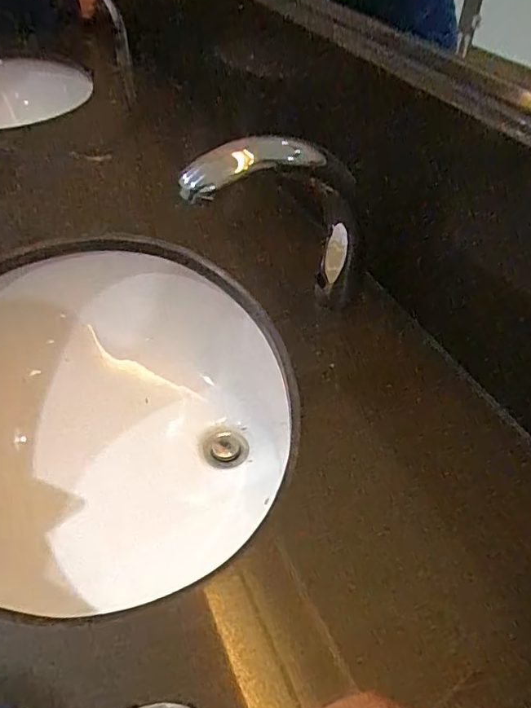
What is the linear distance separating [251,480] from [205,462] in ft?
0.227

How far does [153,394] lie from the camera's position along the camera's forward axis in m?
0.691

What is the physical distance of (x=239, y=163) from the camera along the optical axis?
0.393 meters

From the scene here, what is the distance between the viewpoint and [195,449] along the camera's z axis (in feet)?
2.146

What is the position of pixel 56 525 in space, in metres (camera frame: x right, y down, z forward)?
(-0.214, 0.176, 0.538)

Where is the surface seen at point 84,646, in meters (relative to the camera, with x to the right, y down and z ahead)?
(-0.106, 0.172, 0.307)

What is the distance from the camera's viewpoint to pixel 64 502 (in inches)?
22.09

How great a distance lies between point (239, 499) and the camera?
0.589m

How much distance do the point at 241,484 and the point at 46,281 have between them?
343mm

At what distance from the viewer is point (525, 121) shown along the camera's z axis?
0.456 m

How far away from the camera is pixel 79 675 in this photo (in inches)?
11.65

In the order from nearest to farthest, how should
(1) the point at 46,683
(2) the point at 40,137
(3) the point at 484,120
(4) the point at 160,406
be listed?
1. (1) the point at 46,683
2. (3) the point at 484,120
3. (4) the point at 160,406
4. (2) the point at 40,137

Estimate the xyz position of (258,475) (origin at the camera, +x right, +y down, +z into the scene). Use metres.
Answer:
(-0.009, 0.142, 0.610)

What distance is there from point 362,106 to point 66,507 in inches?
19.52

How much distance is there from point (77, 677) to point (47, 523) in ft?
0.904

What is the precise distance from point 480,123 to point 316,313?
227 mm

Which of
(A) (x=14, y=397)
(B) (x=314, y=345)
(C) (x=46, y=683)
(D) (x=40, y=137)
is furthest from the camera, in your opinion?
(D) (x=40, y=137)

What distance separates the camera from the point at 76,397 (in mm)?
658

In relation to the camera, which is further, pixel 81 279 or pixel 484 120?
pixel 81 279

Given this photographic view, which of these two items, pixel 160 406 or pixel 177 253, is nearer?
pixel 177 253

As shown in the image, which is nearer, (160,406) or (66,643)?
(66,643)

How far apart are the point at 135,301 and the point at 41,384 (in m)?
0.157

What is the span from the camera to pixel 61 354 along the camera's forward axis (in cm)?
65.4
